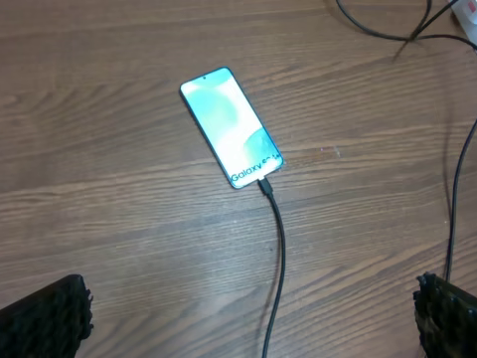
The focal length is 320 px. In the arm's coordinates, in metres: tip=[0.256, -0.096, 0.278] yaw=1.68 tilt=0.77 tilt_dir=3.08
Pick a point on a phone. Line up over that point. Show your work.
Phone: at (236, 133)
Where the gripper would land: (199, 282)
Offset right in the image ≈ 0.036 m
Offset up in the image ≈ 0.181 m
Image right, in the arm's axes = (cos(yaw), sin(yaw)) = (cos(1.68), sin(1.68)) = (-0.109, 0.994)
Image up, in the arm's axes = (-sin(yaw), cos(yaw)) = (-0.994, -0.109)
Move = offset right × image right + offset up × image up = 0.036 × (-0.109, 0.994) + 0.181 × (-0.994, -0.109) = (-0.184, 0.016) m
New position = tip + move = (0.256, -0.096) + (-0.184, 0.016) = (0.072, -0.080) m
Distance to move = √((-0.184)² + 0.016²) = 0.185 m
Lined up to begin with (within 0.02 m)? 0.185 ≥ 0.02, so no
